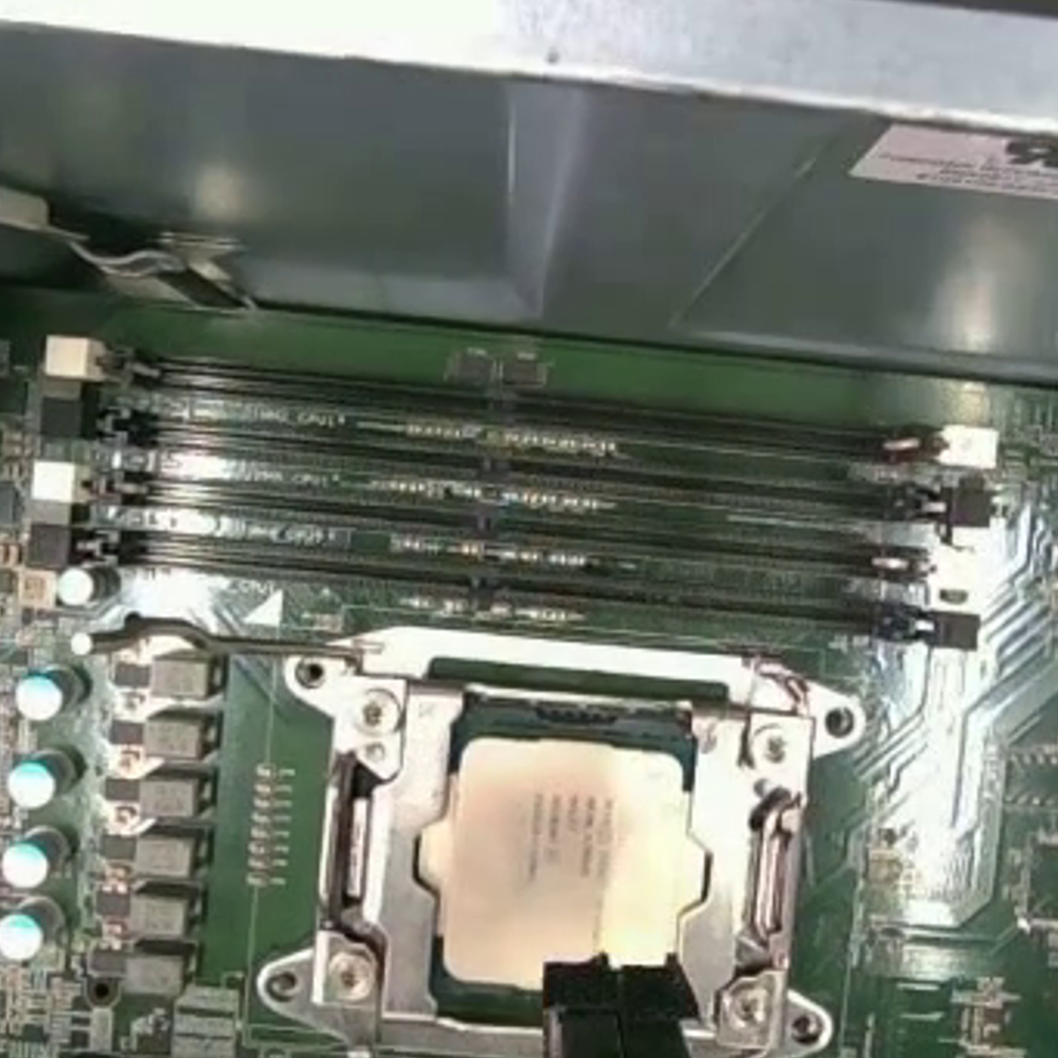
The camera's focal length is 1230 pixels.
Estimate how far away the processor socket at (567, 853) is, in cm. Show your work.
Real span ≈ 8.3 cm
Endpoints: (328, 831), (794, 874)
Span in pixels = √((794 − 328)² + (874 − 831)²) = 468 px
Distance from the camera = focal length × real span ÷ span in pixels = 1230 × 8.3 ÷ 468 = 21.8 cm
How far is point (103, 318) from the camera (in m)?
0.218
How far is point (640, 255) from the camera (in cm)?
16.0
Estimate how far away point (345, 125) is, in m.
0.131
